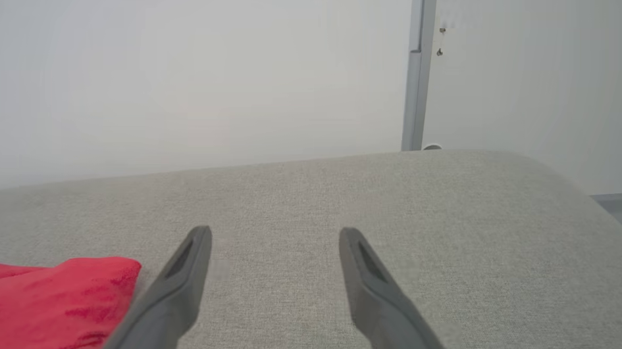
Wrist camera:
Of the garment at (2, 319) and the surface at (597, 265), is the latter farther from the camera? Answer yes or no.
Yes.

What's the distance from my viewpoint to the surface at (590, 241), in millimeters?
About 307 millimeters.

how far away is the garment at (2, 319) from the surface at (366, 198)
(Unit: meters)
About 0.326 meters.

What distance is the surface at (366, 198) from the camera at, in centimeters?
About 36.3 centimeters.

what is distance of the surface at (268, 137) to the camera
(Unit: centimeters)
About 62.3 centimeters.

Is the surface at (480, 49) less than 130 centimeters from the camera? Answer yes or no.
Yes.

